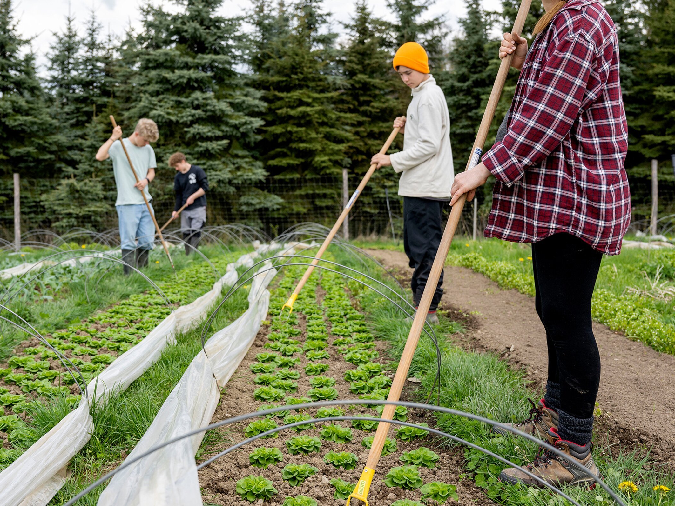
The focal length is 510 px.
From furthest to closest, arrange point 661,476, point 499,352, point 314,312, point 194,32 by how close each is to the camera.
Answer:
point 194,32
point 314,312
point 499,352
point 661,476

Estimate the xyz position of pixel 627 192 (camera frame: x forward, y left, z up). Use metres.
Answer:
(1.64, -0.93, 0.19)

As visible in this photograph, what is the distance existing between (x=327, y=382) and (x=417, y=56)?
2.22m

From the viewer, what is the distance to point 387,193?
32.1 ft

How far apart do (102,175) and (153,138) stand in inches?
340

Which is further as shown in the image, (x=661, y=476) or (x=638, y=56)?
(x=638, y=56)

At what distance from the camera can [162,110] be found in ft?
38.0

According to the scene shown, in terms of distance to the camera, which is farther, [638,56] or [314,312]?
[638,56]

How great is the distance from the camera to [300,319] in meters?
4.20

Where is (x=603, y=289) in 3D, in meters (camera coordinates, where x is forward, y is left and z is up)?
(4.42, -2.29, -0.32)

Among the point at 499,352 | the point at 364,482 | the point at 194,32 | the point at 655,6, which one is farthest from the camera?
the point at 655,6

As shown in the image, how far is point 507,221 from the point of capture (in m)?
1.78

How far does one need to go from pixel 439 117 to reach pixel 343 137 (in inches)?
409

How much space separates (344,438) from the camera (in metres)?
2.20

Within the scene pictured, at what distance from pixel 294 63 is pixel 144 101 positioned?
4.07 meters

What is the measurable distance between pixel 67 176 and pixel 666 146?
1548 centimetres

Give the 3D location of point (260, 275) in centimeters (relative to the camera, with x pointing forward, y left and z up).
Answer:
(516, 78, -23)

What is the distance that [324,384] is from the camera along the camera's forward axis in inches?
107

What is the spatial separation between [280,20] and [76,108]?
648 centimetres

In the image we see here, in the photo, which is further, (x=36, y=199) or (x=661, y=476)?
(x=36, y=199)

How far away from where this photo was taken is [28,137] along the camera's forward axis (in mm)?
13497

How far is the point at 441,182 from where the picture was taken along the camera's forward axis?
3.47 metres

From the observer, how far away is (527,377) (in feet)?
8.93
